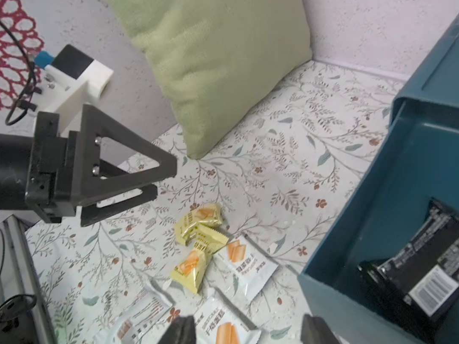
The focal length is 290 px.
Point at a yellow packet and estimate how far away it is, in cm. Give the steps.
Location: (206, 215)
Edges: (175, 235), (220, 209)
Size in pixels = √((220 - 175)² + (235 - 209)²) = 52 px
Real size ≈ 8.1 cm
Depth = focal length × real size / size in pixels = 290 × 8.1 / 52 = 45.2 cm
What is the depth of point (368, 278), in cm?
18.7
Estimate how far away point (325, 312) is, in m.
0.17
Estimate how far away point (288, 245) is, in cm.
40.2
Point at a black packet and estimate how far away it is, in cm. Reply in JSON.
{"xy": [417, 282], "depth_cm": 17.2}
